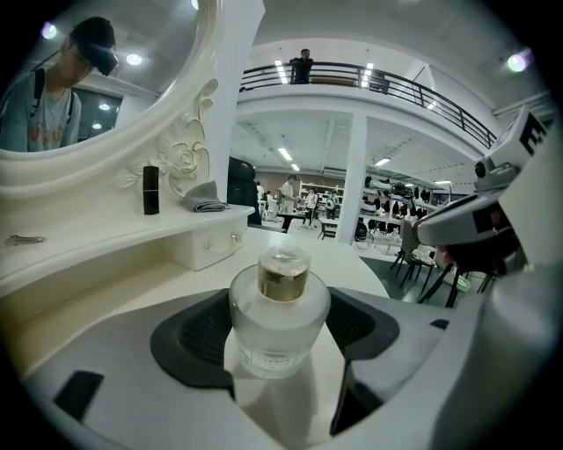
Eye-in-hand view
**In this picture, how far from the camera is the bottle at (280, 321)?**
5.5 cm.

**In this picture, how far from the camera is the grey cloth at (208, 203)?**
21.6 cm.

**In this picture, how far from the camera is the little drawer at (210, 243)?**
20.3 cm.

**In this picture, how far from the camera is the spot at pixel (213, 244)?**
20.8 cm.

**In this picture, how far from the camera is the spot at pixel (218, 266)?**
21.4 cm.

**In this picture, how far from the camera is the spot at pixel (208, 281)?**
17.4 cm.

